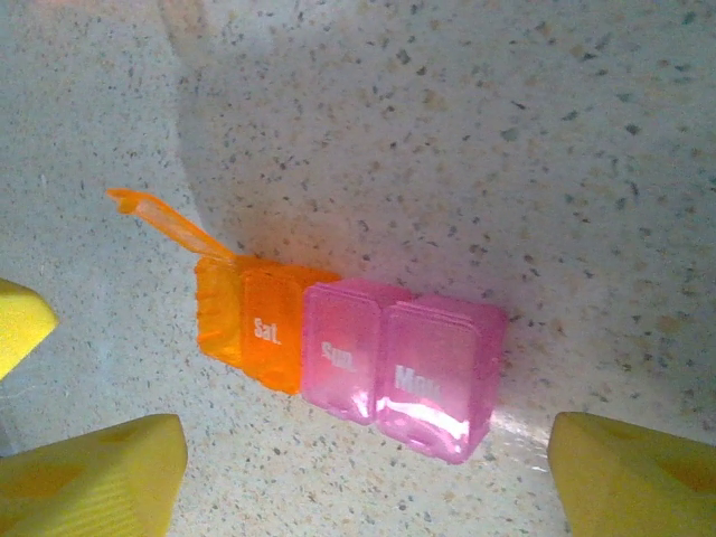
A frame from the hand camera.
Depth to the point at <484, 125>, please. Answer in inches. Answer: 4.6 inches.
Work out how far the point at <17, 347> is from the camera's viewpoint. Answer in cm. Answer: 16.1 centimetres.
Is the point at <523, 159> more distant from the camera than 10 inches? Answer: Nope.
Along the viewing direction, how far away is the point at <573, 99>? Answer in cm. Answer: 10.4 centimetres.
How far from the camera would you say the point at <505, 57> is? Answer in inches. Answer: 4.4 inches.
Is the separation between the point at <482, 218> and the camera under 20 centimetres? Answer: Yep.
